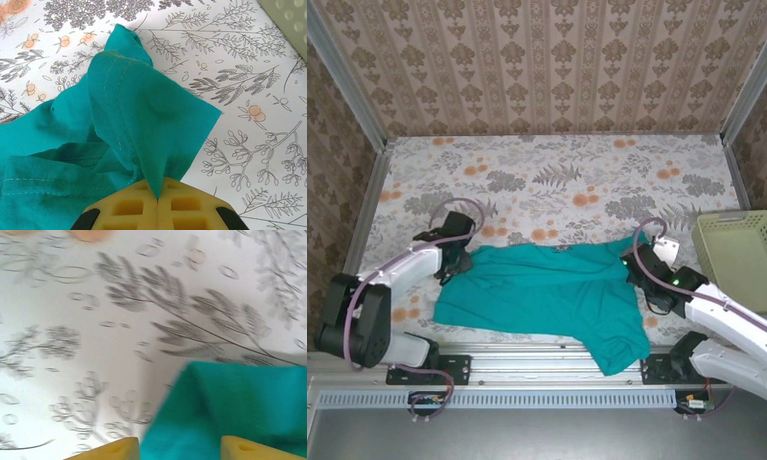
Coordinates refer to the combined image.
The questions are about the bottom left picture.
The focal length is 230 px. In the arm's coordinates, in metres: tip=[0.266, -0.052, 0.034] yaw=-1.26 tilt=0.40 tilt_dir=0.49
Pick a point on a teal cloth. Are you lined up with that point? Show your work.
Teal cloth: pixel (251, 397)
Where the gripper would land: (183, 429)
Gap right in the image: about 0.032 m
Gap up in the image: about 0.016 m
Image right, in the arm's axes = (cos(yaw), sin(yaw)) = (cos(-1.26), sin(-1.26)) = (0.306, -0.952)
Image up, in the arm's axes = (-sin(yaw), cos(yaw)) = (0.952, 0.306)
Move = gap right * image right + gap up * image up = 0.032 * (0.306, -0.952) + 0.016 * (0.952, 0.306) = (0.025, -0.026) m
New position = tip + move = (0.266, -0.052) + (0.025, -0.026) = (0.291, -0.078) m
Distance to move = sqrt(0.025^2 + (-0.026)^2) = 0.036 m
Lined up (within 0.02 m)? 0.036 >= 0.02, so no
